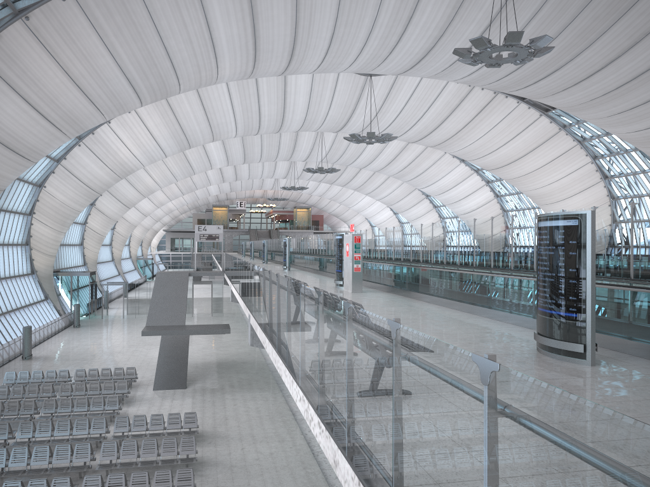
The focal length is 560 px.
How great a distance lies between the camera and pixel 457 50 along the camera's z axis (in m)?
22.8

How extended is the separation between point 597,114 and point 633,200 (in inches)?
608

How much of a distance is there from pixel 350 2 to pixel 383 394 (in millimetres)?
25837

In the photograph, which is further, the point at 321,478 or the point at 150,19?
the point at 150,19

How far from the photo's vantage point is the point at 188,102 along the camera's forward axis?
4125 centimetres

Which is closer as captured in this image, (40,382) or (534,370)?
(534,370)

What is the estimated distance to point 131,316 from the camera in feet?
162

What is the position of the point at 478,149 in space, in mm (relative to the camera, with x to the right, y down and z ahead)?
(13885, -8538, 50989)

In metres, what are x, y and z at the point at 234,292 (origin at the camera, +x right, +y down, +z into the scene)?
(-3.13, 1.68, 19.46)

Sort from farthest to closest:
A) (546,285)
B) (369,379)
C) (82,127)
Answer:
(82,127), (546,285), (369,379)

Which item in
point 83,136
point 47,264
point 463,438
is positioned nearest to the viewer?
point 463,438

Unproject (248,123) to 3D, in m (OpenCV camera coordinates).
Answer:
(-6.27, -9.80, 46.12)

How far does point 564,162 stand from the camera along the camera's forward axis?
4931 centimetres

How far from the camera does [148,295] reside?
49.8 meters

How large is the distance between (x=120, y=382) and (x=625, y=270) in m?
19.6

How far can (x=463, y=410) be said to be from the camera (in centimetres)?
208

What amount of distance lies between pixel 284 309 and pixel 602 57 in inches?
1181

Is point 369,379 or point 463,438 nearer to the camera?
point 463,438

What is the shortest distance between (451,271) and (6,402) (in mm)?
18027

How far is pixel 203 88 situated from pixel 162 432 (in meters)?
28.5

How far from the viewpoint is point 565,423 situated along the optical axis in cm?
149

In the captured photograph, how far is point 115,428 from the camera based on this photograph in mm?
17995

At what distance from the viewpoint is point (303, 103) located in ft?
146
